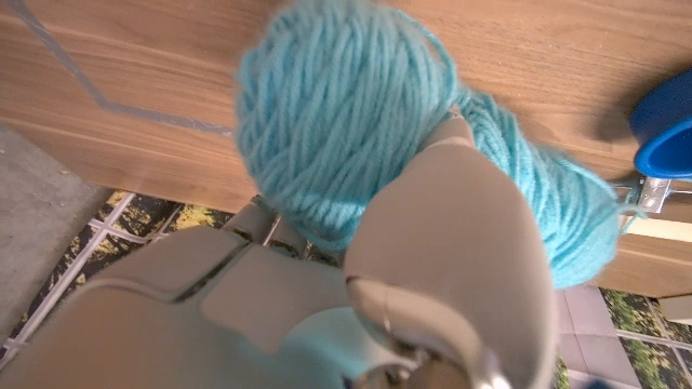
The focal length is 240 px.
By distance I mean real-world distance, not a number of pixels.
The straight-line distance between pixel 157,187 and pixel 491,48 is fifty-eight centimetres.
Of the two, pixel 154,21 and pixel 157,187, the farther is pixel 157,187.
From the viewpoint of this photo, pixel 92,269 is forty-five centimetres away.
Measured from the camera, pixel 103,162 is forty-three centimetres away.
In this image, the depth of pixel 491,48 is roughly nineteen centimetres.
